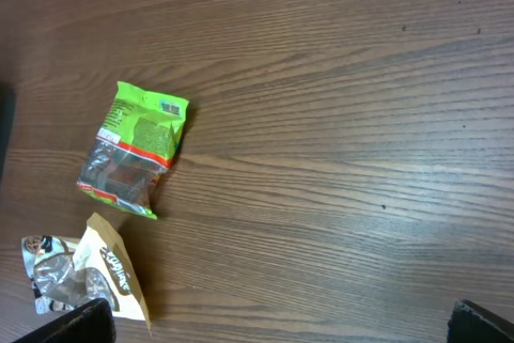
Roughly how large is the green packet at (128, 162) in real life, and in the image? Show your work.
Real size ≈ 15.3 cm
Opposite edges: (115, 205), (150, 92)
Size in pixels = √((150 − 115)² + (205 − 92)²) = 118 px
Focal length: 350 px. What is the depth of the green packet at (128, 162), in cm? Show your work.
Depth = focal length × real size / size in pixels = 350 × 15.3 / 118 = 45.4 cm
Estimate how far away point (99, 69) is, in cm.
52.0
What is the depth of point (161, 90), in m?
0.468
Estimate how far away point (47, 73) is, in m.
0.570
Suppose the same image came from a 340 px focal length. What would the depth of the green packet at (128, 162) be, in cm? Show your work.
Depth = focal length × real size / size in pixels = 340 × 15.3 / 118 = 44.1 cm
